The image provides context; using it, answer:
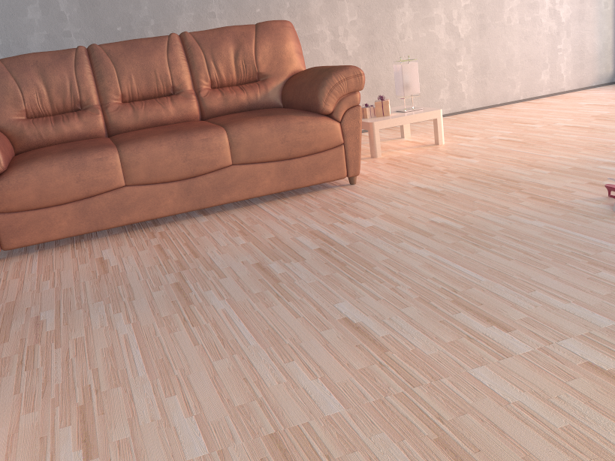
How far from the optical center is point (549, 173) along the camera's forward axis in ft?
11.3

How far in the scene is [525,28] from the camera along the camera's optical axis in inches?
234

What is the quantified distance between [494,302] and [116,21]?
12.4ft

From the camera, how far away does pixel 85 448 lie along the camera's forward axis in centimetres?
154

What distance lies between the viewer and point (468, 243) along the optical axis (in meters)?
2.57

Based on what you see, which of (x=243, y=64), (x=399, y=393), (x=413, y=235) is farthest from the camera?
(x=243, y=64)

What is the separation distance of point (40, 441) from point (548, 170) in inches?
111

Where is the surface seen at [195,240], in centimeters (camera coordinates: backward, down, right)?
(-312, 5, -53)

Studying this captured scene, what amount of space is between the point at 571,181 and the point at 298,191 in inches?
57.1

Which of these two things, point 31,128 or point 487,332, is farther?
point 31,128

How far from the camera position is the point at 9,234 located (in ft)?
10.5

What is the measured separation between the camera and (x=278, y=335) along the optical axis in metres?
1.99

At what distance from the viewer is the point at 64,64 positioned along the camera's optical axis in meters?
3.82

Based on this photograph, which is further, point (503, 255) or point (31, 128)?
point (31, 128)

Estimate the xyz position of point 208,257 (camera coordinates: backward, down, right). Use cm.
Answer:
(-283, 12, -42)

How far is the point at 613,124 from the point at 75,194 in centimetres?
345

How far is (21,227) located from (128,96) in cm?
111

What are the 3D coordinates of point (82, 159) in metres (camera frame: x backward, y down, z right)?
(-3.23, -0.35, -1.10)

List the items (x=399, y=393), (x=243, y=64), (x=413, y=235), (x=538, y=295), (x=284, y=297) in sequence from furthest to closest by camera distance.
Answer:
(x=243, y=64) → (x=413, y=235) → (x=284, y=297) → (x=538, y=295) → (x=399, y=393)

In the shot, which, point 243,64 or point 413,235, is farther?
point 243,64

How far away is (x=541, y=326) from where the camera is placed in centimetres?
184

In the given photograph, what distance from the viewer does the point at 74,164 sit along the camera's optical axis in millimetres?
3216

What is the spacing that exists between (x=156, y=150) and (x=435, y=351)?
2043 mm
